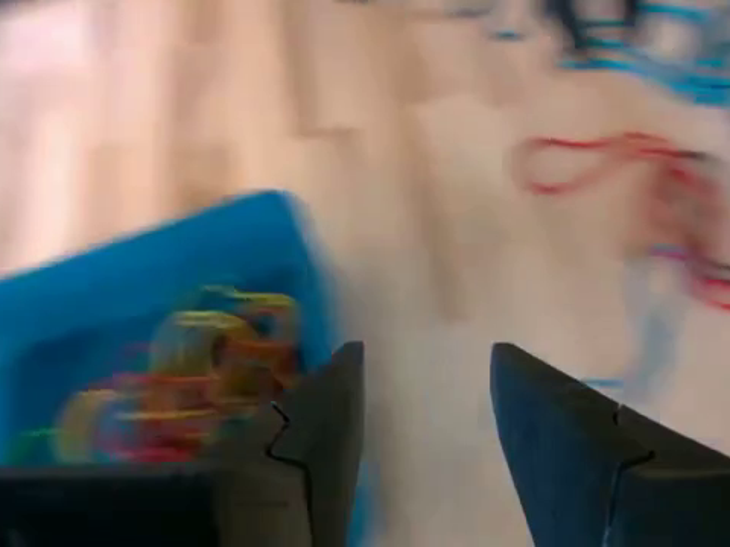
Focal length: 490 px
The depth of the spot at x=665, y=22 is 12.1 inches.
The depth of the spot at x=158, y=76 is 16.2 inches.
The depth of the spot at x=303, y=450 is 2.4 inches.
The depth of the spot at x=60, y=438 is 12.2 inches.
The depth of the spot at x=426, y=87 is 13.3 inches.
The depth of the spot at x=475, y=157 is 12.2 inches.
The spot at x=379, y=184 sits 12.6 inches from the camera.
